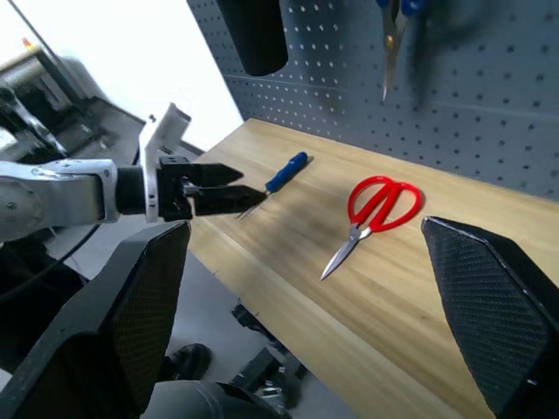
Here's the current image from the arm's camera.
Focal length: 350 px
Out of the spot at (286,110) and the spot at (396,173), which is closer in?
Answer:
Between the spot at (286,110) and the spot at (396,173), the lens is nearest to the spot at (396,173).
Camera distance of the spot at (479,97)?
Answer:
The camera sees the spot at (479,97) at a depth of 13.0 inches.
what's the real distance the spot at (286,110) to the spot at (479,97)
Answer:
Measured point to point, the spot at (286,110) and the spot at (479,97) are 13.6 inches apart.
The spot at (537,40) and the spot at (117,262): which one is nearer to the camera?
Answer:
From the camera's viewpoint, the closer of the spot at (537,40) and the spot at (117,262) is the spot at (117,262).
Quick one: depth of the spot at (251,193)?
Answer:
The depth of the spot at (251,193) is 14.9 inches.
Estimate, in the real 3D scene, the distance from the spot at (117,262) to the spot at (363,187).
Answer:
The 3D distance between the spot at (117,262) and the spot at (363,187) comes to 16.5 inches.
